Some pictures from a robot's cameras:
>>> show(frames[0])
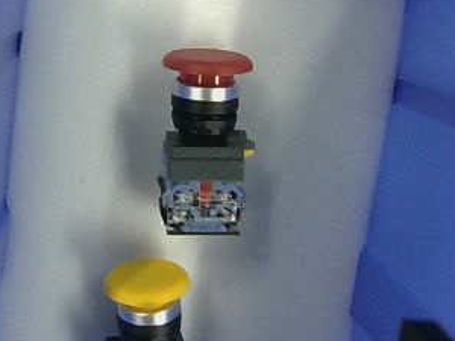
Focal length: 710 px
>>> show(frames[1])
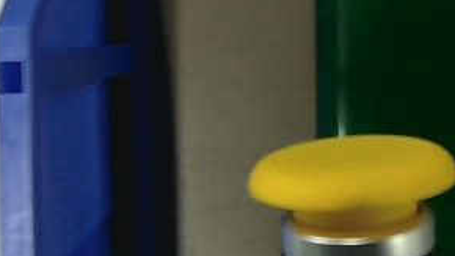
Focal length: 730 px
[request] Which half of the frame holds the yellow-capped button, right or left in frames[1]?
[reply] right
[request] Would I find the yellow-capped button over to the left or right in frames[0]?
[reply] left
